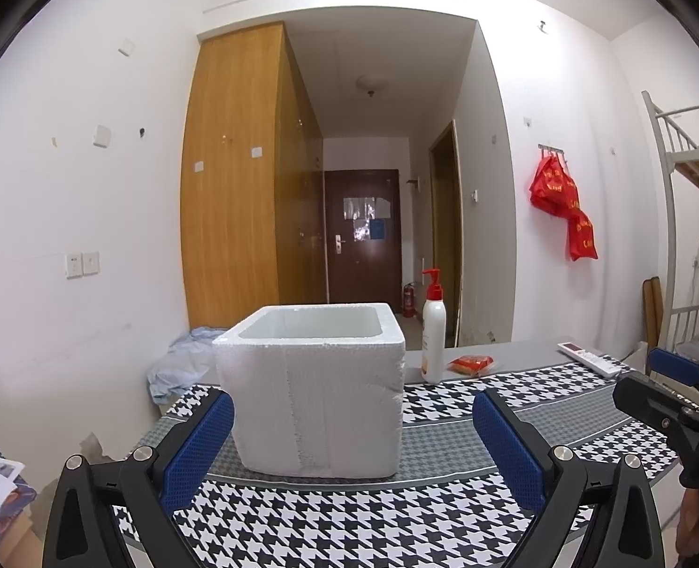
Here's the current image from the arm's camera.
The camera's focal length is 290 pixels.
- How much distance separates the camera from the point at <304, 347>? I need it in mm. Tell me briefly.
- From the viewpoint of this photo, the point at <304, 347> is 240 mm away.
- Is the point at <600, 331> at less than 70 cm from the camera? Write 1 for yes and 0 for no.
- 0
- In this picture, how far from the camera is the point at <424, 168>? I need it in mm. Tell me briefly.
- From the viewpoint of this photo, the point at <424, 168> is 3078 mm away.
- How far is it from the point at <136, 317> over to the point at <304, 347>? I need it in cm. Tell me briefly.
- The point at <304, 347> lies at a distance from the point at <136, 317> of about 124.5 cm.
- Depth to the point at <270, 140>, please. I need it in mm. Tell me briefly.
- The z-distance from the camera to the point at <270, 140> is 1393 mm.
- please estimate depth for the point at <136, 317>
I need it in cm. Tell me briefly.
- Seen from the camera, the point at <136, 317> lies at a depth of 105.6 cm.
